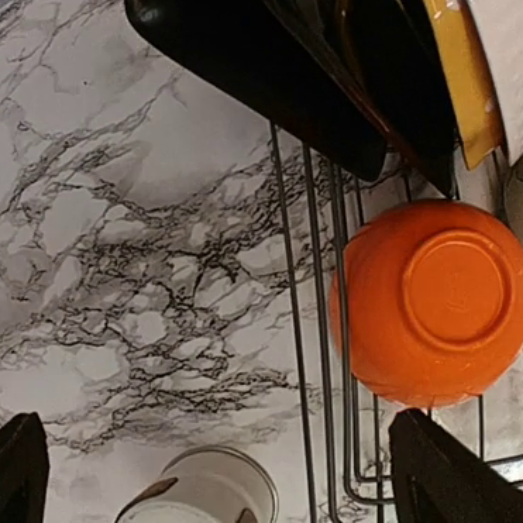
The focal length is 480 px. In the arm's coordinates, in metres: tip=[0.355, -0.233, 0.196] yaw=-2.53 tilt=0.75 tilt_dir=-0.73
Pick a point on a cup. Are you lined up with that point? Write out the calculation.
Cup: pixel (205, 492)
Where the gripper would land if it went straight down: (287, 376)
Offset right in the picture ~ -0.036 m
Offset up in the picture ~ -0.055 m
Picture right, in the arm's axes = (cos(yaw), sin(yaw)) = (cos(-2.53), sin(-2.53)) = (-0.819, -0.574)
Picture up, in the arm's axes = (-sin(yaw), cos(yaw)) = (0.574, -0.819)
Move = offset right * picture right + offset up * picture up = -0.036 * (-0.819, -0.574) + (-0.055) * (0.574, -0.819) = (-0.002, 0.066) m
Target = tip + move = (0.355, -0.233) + (-0.002, 0.066) = (0.353, -0.167) m
Length of the move = sqrt((-0.002)**2 + 0.066**2) = 0.066 m
Lined up (within 0.02 m)? 0.066 >= 0.02, so no
